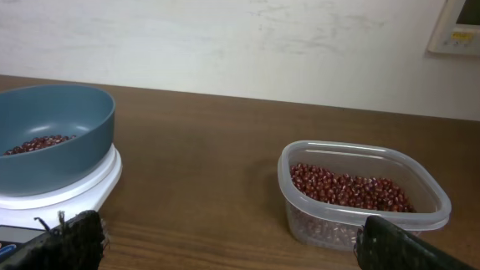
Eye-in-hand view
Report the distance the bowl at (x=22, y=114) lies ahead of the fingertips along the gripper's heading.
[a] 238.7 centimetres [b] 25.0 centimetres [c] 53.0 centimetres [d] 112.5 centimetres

[b] 25.0 centimetres

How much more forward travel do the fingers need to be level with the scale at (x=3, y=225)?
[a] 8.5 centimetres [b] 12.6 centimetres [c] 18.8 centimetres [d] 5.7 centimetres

[b] 12.6 centimetres

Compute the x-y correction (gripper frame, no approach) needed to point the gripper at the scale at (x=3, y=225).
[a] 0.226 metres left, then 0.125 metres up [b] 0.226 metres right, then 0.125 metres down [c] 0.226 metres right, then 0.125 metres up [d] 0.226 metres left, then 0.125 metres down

[d] 0.226 metres left, then 0.125 metres down

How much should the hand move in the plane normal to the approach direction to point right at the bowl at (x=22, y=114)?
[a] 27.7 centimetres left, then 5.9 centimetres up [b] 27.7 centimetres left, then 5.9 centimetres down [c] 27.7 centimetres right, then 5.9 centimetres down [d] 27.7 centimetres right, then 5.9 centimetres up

[b] 27.7 centimetres left, then 5.9 centimetres down

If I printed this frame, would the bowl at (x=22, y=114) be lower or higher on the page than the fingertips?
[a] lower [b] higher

[b] higher

